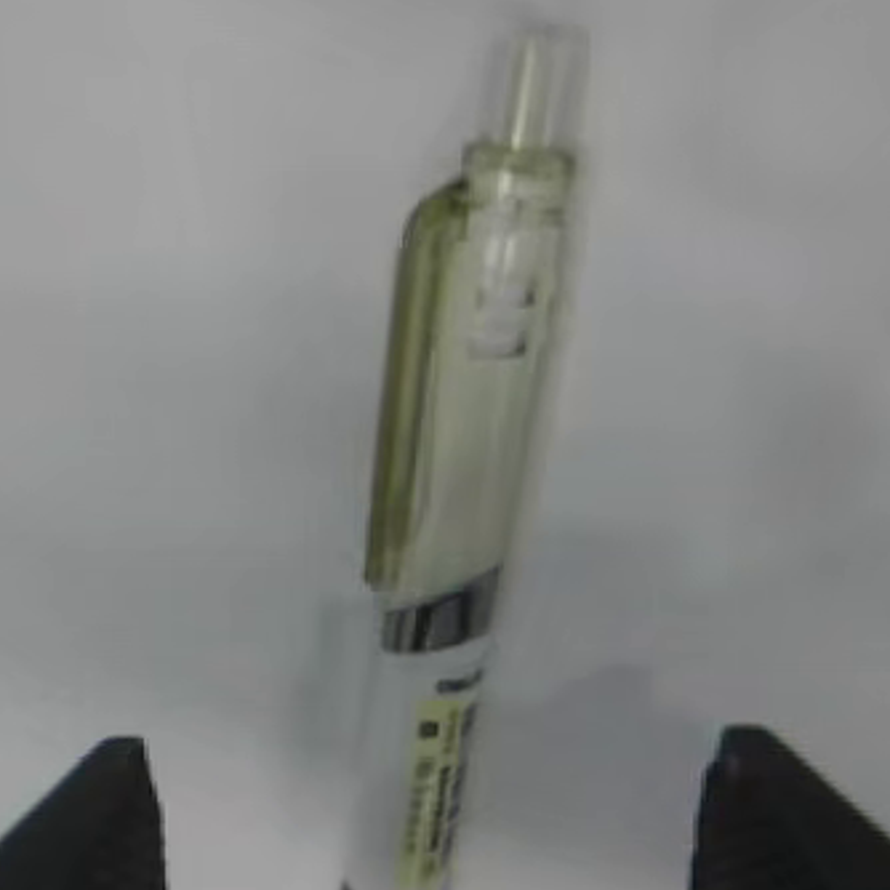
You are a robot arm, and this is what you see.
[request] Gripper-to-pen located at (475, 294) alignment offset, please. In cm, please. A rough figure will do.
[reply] right 1, then up 4
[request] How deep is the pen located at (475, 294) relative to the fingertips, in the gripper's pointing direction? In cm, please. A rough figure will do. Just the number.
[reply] 2
